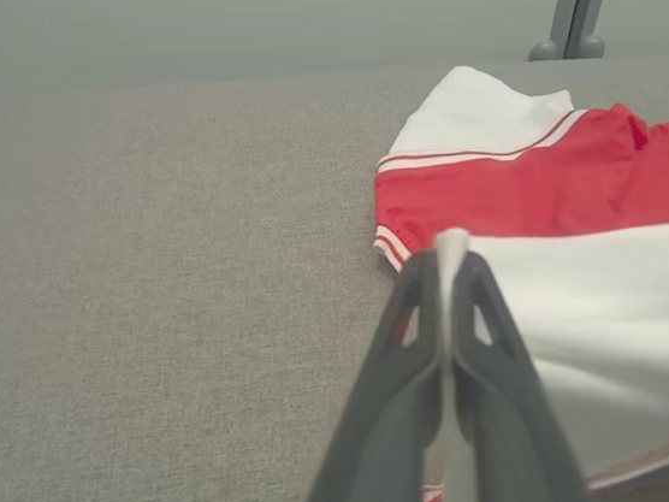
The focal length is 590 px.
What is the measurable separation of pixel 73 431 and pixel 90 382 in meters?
0.03

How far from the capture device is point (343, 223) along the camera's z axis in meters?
0.36

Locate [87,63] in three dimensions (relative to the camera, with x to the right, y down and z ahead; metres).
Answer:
(-0.296, -0.231, 0.772)

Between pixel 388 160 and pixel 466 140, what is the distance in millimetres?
60

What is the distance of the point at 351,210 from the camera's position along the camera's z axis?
0.37 metres

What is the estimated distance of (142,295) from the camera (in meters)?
0.34

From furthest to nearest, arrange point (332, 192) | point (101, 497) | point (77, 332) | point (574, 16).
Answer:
point (574, 16), point (332, 192), point (77, 332), point (101, 497)

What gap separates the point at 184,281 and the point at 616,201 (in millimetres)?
257

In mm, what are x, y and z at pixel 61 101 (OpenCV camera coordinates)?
(-212, -120, 506)

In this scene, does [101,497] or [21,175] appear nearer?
[101,497]

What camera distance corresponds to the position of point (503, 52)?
0.79 metres

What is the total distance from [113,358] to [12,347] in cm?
5.3

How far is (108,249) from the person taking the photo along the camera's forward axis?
36.6 cm

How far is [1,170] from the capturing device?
439 millimetres

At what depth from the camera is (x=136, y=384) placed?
11.88 inches

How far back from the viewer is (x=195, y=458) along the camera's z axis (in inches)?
10.82

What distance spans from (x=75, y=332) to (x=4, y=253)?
0.09 meters

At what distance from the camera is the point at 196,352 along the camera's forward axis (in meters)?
0.31

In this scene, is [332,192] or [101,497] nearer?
[101,497]

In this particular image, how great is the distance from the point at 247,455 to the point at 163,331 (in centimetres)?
8.3

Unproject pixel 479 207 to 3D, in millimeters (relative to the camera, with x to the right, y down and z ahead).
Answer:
(86, -26, 340)

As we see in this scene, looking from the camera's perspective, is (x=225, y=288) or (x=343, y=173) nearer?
(x=225, y=288)

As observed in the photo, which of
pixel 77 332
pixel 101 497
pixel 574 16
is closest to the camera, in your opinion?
pixel 101 497
